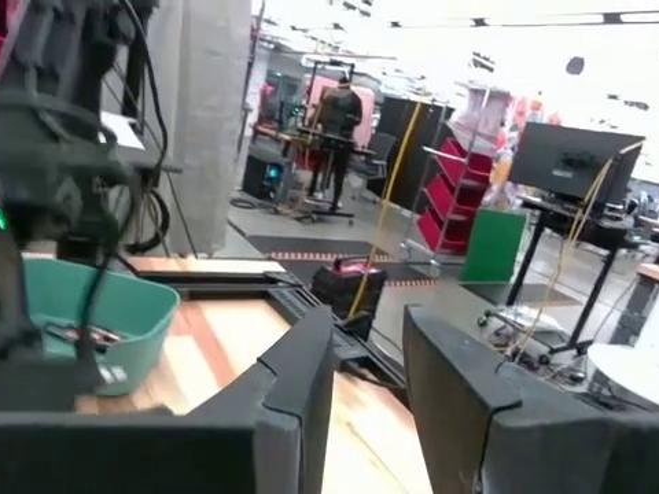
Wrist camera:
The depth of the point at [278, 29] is 17.1 ft.
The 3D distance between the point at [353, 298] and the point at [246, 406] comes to 7.4 ft.
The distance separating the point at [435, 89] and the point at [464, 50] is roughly 1.6 ft.
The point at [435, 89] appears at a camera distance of 16.8 ft.
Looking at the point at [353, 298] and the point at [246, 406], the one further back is the point at [353, 298].
